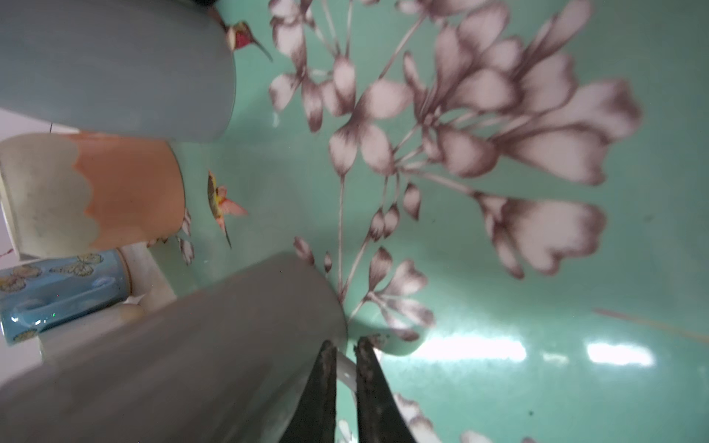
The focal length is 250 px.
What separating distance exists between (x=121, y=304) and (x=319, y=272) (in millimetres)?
372

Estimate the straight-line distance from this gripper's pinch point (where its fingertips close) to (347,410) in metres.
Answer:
0.092

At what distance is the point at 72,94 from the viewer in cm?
11.4

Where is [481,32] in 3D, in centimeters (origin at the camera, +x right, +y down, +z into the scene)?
(4.9, -5.9, 8.8)

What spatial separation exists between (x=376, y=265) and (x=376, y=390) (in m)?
0.062

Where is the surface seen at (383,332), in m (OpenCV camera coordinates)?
(0.021, 0.060, 0.131)

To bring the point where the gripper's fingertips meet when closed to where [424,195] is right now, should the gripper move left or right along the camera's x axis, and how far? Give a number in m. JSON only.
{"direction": "right", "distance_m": 0.036}

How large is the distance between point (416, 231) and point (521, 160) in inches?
1.83

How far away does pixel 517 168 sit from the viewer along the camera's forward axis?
3.48 inches

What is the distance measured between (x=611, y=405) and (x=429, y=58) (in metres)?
0.132

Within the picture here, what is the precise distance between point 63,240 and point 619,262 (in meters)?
0.295

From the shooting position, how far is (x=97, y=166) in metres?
0.178

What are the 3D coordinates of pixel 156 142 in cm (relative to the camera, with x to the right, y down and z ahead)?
(-16.6, -5.6, 22.0)

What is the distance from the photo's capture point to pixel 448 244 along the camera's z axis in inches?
4.16

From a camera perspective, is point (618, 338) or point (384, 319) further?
point (384, 319)

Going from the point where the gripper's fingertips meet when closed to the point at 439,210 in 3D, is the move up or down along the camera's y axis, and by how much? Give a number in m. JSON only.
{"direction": "up", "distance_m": 0.050}

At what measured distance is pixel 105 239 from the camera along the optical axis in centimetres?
19.0

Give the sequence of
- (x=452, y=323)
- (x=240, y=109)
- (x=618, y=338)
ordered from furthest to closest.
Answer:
(x=240, y=109)
(x=452, y=323)
(x=618, y=338)

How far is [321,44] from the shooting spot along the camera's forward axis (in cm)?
12.3

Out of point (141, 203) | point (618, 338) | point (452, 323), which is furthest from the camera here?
point (141, 203)

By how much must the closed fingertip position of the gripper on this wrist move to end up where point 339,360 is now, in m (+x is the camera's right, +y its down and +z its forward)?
(-0.001, 0.021, 0.032)

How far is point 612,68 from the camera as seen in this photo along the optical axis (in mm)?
73

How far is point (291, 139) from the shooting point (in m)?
0.144

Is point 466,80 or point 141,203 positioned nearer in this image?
point 466,80

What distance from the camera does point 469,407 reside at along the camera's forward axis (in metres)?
0.113

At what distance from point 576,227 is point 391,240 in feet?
0.219

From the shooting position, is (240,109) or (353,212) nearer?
(353,212)
